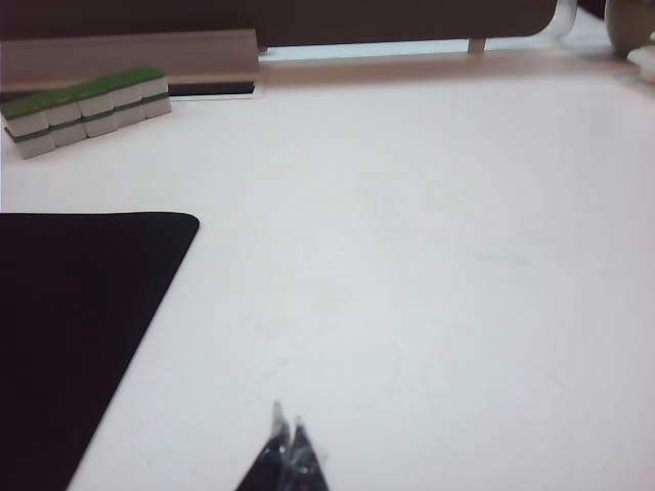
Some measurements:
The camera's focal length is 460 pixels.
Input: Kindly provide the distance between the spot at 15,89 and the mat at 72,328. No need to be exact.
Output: 550 millimeters
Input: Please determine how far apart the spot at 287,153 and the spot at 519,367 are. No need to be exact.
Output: 295 millimeters
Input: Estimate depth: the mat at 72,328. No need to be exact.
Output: 270 millimeters
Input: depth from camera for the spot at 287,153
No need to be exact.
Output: 452 millimeters
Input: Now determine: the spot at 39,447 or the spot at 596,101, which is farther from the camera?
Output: The spot at 596,101
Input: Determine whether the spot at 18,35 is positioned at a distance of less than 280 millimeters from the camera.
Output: No
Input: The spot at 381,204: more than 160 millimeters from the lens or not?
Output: Yes
